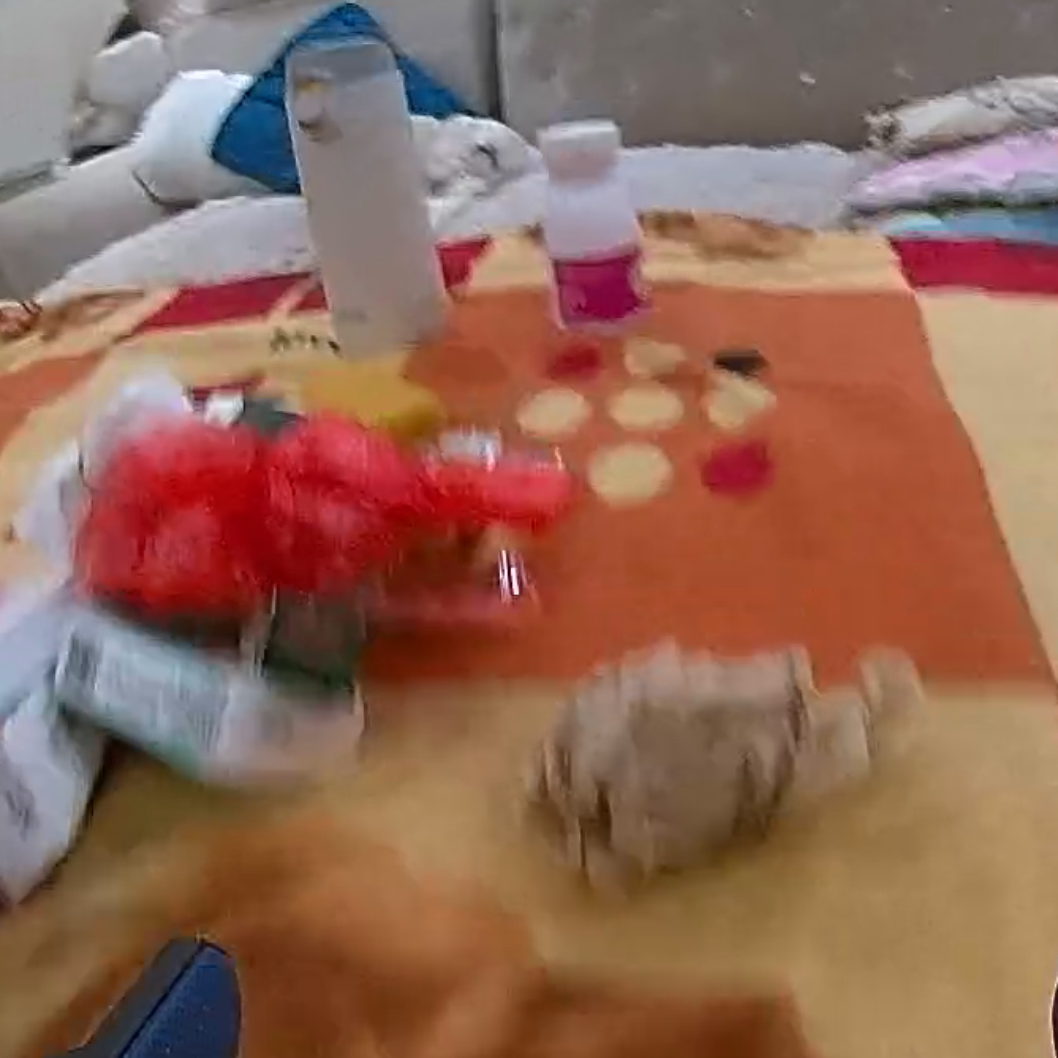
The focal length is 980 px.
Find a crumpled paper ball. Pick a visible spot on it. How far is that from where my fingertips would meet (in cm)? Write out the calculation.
Where the fingertips would meet: at (638, 943), depth ≈ 12.9 cm
Crumpled paper ball: at (706, 755), depth ≈ 18.9 cm
Ahead = object depth − fingertip depth = 18.9 − 12.9 = 6.0 cm
Right of the fingertips ≈ 1.4 cm
Down from the fingertips ≈ -2.1 cm
Distance = √(ahead² + right² + down²) = √(6.0² + 1.4² + (-2.1)²) = 6.5 cm
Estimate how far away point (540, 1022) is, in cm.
18.3
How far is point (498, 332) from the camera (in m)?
0.49
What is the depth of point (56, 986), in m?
0.19
